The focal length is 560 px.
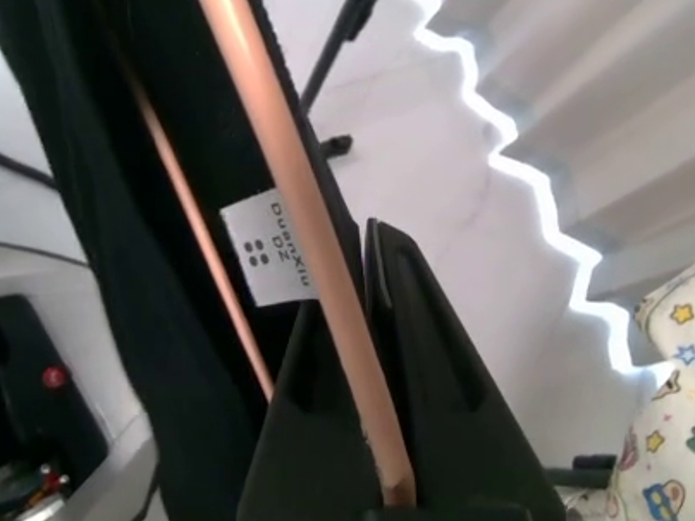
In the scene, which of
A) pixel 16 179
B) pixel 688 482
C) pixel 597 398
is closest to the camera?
pixel 688 482

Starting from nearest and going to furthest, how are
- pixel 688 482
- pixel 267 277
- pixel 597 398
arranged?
1. pixel 267 277
2. pixel 688 482
3. pixel 597 398

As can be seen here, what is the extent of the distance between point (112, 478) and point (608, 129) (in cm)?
111.9

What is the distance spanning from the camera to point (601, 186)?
4.000 ft

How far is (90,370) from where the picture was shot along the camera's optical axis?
2.570 feet

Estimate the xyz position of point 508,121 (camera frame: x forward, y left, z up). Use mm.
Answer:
(1366, -387, 338)

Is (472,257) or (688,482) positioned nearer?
(688,482)

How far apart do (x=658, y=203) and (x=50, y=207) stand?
119.0 centimetres

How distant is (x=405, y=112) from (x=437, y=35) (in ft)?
0.77

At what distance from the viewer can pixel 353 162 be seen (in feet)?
4.33

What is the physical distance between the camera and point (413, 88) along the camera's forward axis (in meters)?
1.41

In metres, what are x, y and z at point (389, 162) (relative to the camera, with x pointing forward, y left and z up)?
(1.346, -0.099, 0.237)

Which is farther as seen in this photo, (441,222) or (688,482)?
(441,222)

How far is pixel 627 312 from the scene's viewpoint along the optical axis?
1.36m

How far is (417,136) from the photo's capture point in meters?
1.38

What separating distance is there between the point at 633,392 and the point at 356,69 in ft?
3.38

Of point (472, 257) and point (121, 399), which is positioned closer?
point (121, 399)

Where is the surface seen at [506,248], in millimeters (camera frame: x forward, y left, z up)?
(1375, -383, 31)

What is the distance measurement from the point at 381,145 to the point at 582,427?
806 millimetres

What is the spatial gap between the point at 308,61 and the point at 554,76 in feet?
1.85

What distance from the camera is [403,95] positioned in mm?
1398

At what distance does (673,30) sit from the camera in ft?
3.21

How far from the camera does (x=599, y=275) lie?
131.9 cm
